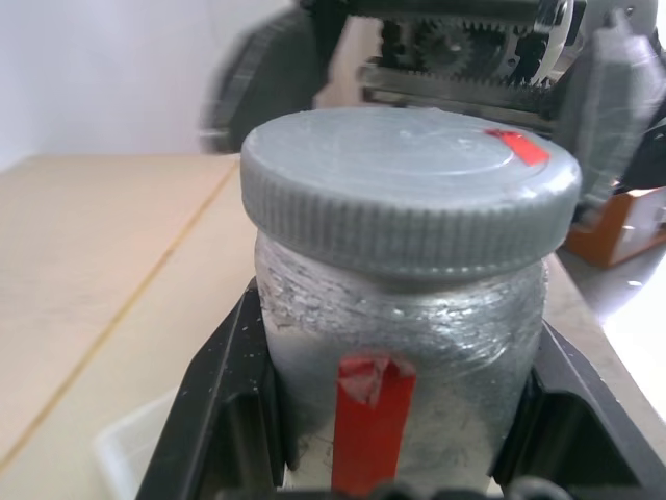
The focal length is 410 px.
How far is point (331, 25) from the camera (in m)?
0.119
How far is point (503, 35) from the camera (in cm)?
10.8
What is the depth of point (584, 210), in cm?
6.6
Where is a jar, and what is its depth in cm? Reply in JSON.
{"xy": [408, 223], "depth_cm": 4.9}
